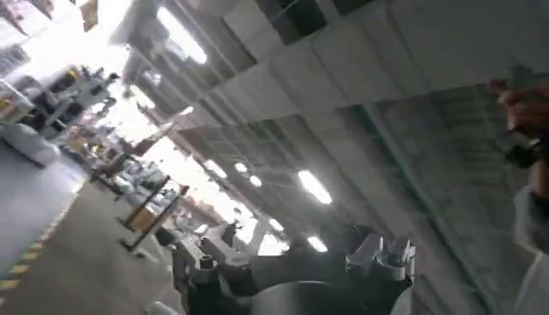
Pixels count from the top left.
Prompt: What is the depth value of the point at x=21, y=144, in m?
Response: ~4.120 metres

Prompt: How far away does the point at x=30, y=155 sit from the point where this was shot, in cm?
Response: ~423.8 centimetres

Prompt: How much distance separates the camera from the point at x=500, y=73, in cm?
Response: ~200.0 centimetres

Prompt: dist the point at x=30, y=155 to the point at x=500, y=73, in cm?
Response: ~579.4 centimetres

